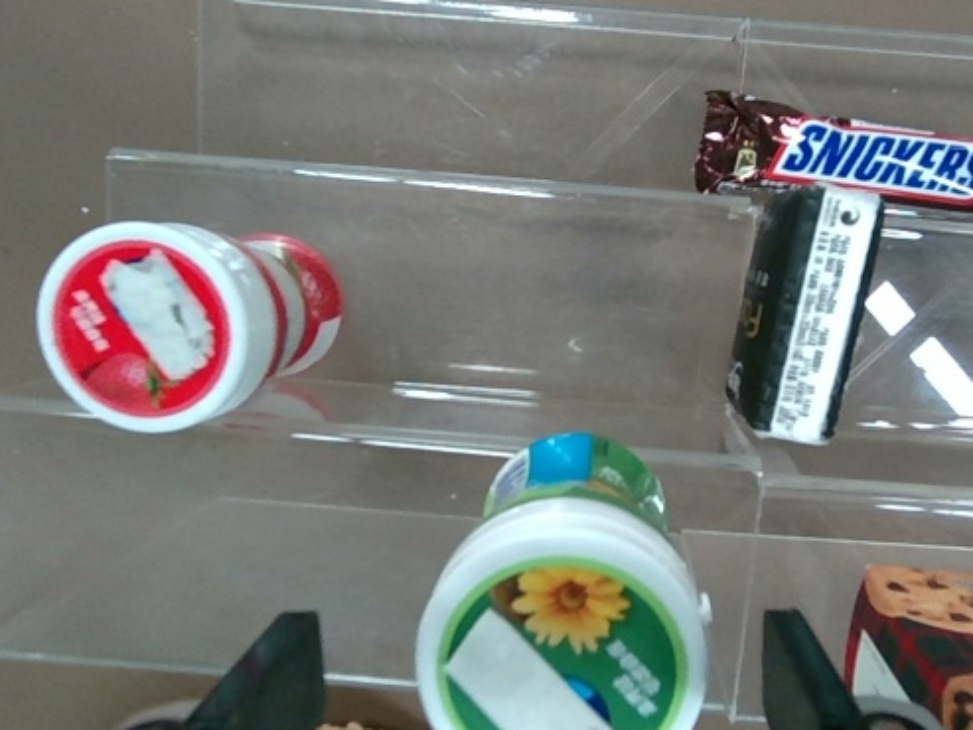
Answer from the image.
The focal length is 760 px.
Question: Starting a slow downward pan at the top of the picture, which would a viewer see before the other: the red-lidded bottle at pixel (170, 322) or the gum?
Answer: the red-lidded bottle

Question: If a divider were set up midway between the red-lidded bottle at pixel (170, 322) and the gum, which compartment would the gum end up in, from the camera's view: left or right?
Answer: right

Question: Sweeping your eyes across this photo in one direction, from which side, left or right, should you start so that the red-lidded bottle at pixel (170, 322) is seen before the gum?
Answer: left

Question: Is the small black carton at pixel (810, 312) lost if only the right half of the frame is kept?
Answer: no

